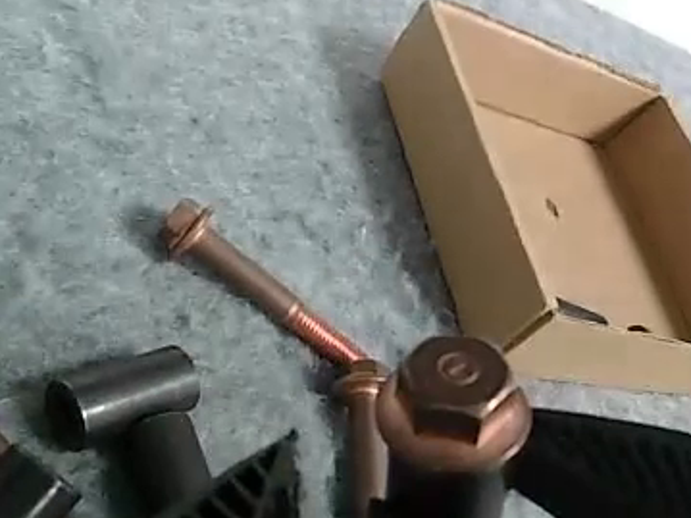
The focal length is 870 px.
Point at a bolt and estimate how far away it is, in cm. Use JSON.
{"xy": [189, 232], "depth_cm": 24.4}
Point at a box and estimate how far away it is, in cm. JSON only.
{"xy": [591, 249], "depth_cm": 38.6}
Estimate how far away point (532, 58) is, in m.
0.387
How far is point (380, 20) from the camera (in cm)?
40.1
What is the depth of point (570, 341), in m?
0.295
